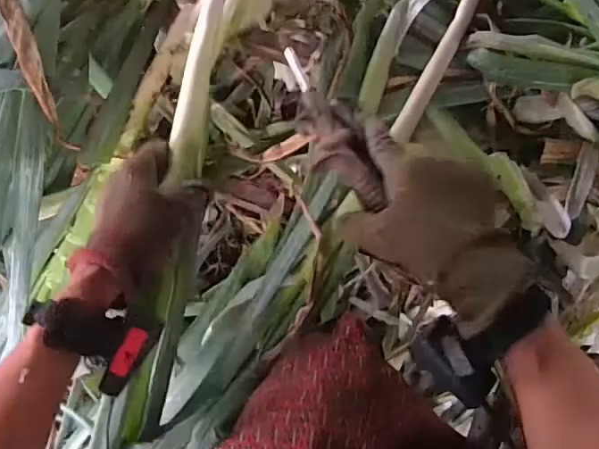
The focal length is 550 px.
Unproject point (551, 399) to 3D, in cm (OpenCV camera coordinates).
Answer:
(17.3, 12.2, 33.3)

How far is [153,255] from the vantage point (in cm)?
40.1

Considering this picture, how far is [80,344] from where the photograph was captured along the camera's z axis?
0.37 meters

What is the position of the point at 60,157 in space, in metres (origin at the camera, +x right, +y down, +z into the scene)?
(-0.267, -0.071, 0.575)

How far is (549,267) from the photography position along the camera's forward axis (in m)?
0.55

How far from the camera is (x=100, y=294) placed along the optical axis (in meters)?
0.38

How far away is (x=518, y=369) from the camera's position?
1.127ft

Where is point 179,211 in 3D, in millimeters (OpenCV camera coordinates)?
(-92, -10, 417)

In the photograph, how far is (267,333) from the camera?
0.52 meters

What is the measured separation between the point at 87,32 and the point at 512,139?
50.8 centimetres

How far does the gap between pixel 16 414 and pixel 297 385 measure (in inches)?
7.80

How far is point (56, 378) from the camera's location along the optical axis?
1.167 feet

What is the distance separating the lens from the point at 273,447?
381 mm

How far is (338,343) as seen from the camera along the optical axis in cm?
41.9
